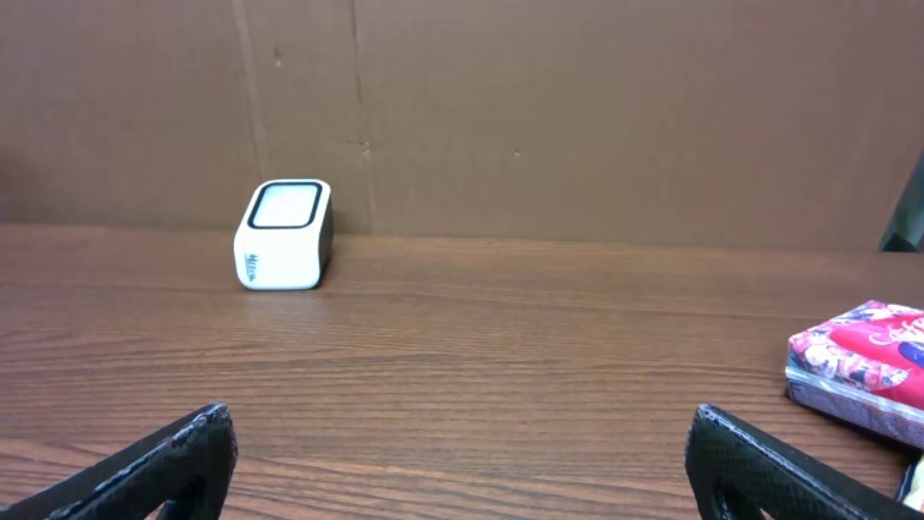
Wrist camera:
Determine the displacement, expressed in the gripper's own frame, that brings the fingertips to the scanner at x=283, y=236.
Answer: Left: 7.3 inches, down: 4.4 inches and forward: 15.0 inches.
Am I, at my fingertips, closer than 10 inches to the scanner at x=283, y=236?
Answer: No.
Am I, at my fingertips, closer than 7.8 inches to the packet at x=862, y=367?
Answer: No.
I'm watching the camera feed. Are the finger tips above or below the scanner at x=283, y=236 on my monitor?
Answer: Below.
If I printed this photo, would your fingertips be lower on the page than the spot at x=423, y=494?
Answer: No.
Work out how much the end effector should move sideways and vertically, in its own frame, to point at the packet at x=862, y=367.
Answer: Right: 10.5 inches and down: 4.8 inches.
